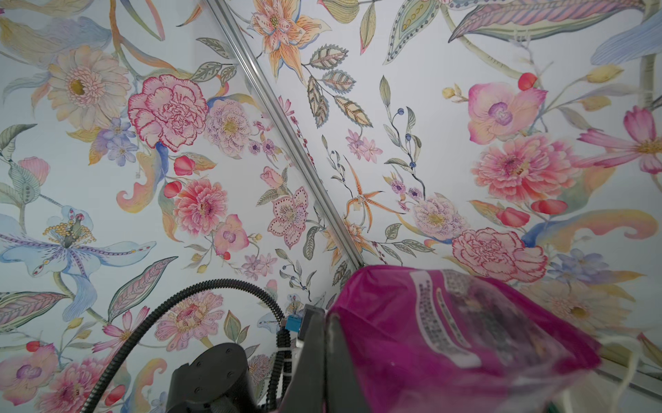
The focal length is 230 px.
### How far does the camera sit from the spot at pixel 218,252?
around 60.5 cm

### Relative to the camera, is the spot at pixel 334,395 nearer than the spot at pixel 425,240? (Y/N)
Y

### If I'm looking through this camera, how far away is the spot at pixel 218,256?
around 60.4 cm

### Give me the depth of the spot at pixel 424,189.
around 48.3 cm

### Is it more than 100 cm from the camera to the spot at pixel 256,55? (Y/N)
N

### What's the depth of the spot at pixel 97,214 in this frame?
around 46.8 cm

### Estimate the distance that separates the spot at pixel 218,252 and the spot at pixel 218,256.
around 0.9 cm

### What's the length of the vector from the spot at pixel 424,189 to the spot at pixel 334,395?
around 47.8 cm

